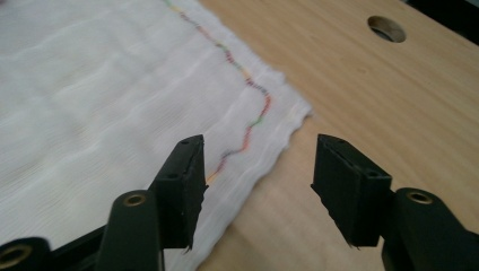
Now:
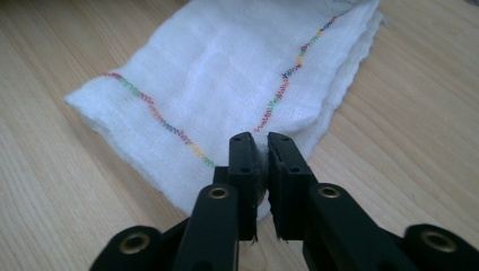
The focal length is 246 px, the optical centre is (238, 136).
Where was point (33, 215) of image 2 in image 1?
out of view
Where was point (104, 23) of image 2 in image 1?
out of view
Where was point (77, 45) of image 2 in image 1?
out of view
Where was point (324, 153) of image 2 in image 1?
hidden
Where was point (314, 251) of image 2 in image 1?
on the gripper
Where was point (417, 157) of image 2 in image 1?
[302, 228]
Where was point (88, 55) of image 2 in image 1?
out of view
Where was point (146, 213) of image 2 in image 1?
out of view
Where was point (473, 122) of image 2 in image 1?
hidden
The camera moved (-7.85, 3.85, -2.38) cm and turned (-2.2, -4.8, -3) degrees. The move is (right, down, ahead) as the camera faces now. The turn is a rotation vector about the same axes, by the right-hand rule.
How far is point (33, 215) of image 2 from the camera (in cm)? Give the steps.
In image 1: out of view, so can't triangulate
Estimated depth ≈ 12.5 cm
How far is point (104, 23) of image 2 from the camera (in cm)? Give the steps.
In image 1: out of view, so can't triangulate
Estimated depth ≈ 19.3 cm
